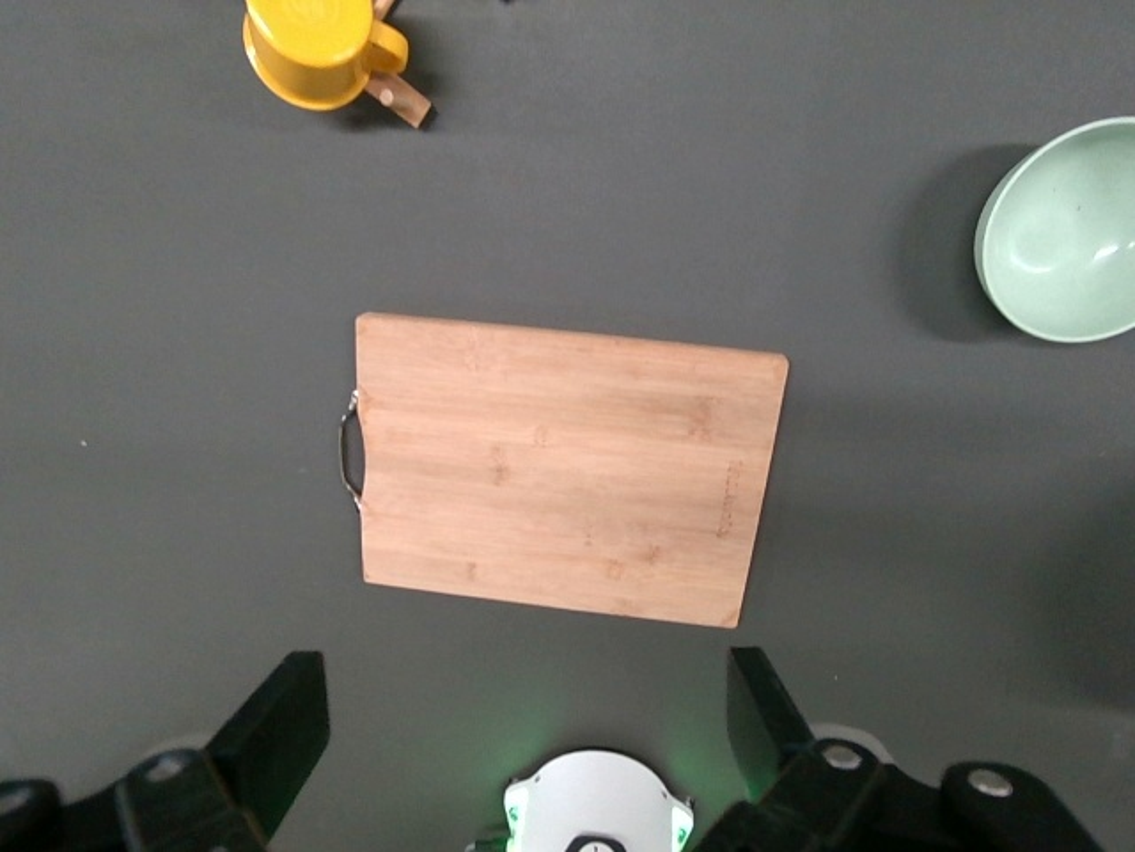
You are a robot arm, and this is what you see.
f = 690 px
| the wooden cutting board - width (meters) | 0.324 |
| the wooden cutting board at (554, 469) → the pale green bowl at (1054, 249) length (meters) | 0.391 |
